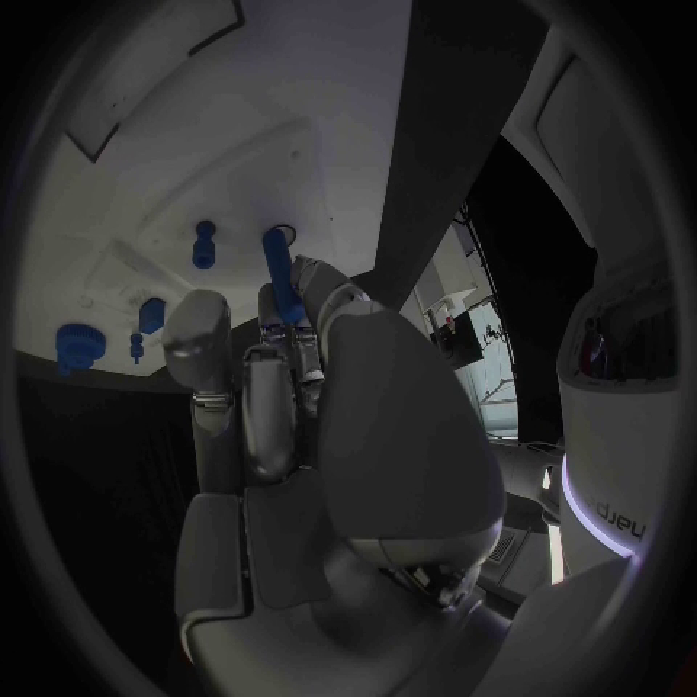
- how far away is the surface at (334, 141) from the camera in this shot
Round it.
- 8 cm
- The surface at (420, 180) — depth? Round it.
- 13 cm
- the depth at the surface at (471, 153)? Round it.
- 11 cm
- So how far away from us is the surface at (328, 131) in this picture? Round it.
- 8 cm
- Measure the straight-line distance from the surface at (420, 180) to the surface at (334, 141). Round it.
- 8 cm
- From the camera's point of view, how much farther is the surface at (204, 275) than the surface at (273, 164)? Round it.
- 4 cm
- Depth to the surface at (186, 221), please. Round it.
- 8 cm
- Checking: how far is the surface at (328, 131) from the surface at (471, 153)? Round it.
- 12 cm
